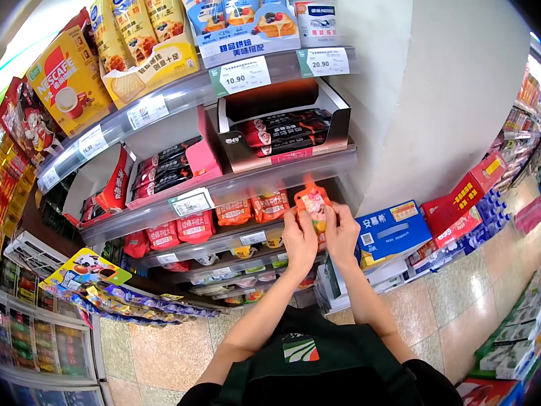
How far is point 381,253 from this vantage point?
0.47m

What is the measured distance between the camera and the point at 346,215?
0.36m

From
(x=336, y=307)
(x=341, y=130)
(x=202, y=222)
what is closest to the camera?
(x=341, y=130)

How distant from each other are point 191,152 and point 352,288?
1.200 ft

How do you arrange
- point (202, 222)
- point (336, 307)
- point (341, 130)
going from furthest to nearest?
point (336, 307), point (202, 222), point (341, 130)

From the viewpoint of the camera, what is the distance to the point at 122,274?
1.195 ft

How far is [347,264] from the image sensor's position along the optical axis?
0.36m

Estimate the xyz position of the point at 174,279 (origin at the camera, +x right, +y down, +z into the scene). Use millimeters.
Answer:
(-396, 313, 750)

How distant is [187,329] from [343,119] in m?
1.64

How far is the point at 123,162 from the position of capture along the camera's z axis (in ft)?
1.11

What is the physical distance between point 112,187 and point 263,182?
31.1 cm

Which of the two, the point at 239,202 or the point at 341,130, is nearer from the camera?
the point at 341,130

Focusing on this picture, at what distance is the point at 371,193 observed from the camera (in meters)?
0.43

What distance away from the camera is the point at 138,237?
0.47m

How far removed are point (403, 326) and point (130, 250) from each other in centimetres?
170.1

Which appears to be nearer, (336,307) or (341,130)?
(341,130)

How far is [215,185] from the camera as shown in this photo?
0.32m

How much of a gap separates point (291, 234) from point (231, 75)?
0.27 metres

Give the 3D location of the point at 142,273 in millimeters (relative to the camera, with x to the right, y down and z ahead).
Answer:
(-438, 236, 585)

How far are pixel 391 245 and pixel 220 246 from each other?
45.5 centimetres

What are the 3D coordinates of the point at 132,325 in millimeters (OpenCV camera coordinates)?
(-1204, 1062, 1280)

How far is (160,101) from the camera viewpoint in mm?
214

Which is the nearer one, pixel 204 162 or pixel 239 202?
pixel 204 162
